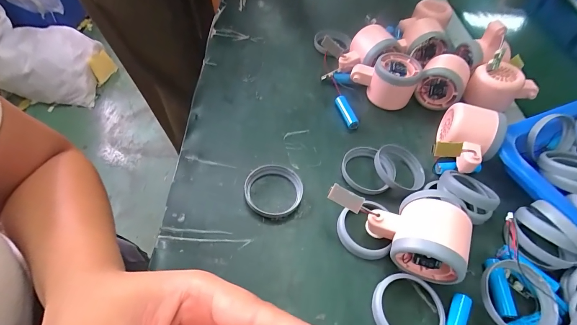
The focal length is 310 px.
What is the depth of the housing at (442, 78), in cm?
40.8
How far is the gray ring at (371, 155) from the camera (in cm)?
33.9
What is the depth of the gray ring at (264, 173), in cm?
31.3
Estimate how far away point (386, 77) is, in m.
0.383
